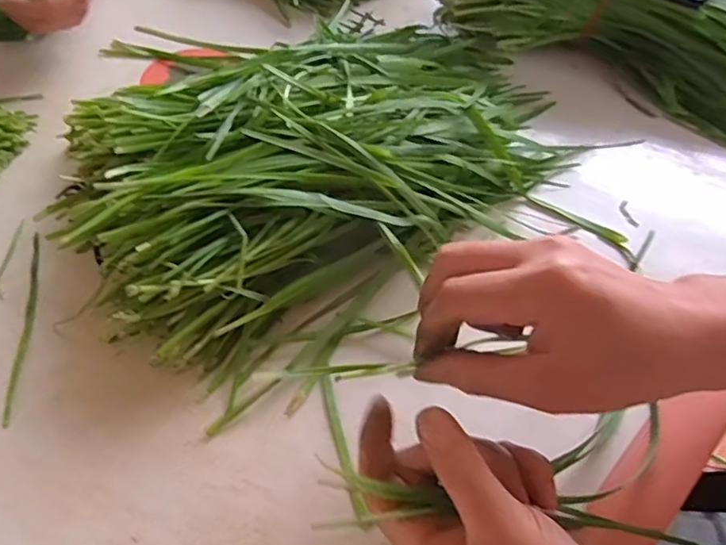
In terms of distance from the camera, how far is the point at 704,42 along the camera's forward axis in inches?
19.31

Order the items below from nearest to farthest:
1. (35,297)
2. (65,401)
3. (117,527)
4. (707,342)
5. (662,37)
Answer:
(707,342)
(117,527)
(65,401)
(35,297)
(662,37)

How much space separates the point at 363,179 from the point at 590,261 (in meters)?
0.153

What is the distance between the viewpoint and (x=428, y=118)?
42.1 centimetres

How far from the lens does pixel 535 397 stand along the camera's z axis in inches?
10.66

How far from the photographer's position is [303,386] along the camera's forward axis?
0.348 m

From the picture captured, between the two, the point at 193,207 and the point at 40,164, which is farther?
the point at 40,164

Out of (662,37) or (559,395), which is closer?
(559,395)

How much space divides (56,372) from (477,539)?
10.42 inches

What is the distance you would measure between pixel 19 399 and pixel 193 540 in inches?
5.63

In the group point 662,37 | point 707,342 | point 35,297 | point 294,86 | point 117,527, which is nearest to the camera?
point 707,342

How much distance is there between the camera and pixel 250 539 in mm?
299

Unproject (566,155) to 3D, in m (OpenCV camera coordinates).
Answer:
(0.152, -0.088, 0.475)

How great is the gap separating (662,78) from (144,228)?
0.426m

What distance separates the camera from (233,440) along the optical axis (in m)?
0.330

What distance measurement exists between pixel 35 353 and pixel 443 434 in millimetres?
267

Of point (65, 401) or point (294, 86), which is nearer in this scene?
point (65, 401)

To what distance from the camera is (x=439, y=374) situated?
285mm

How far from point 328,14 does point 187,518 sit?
507mm

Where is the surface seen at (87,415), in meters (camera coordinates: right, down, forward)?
(-0.165, 0.086, 0.335)

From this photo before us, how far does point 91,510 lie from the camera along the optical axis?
304 millimetres

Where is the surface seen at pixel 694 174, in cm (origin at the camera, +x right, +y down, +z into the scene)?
(24.1, -7.2, 47.2)

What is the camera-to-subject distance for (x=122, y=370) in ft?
1.151
